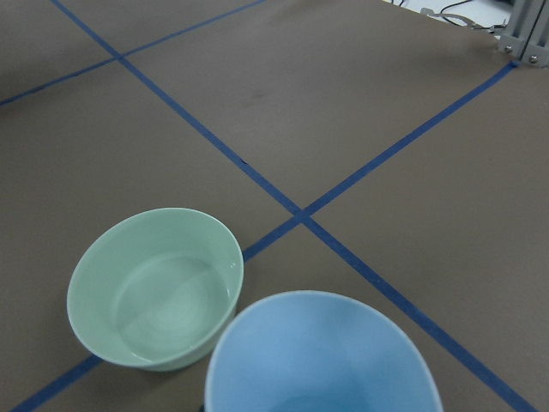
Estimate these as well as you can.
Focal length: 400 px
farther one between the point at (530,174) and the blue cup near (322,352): The point at (530,174)
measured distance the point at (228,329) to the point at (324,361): 2.0 in
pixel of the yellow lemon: No yellow lemon in this image
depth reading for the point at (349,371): 7.1 in
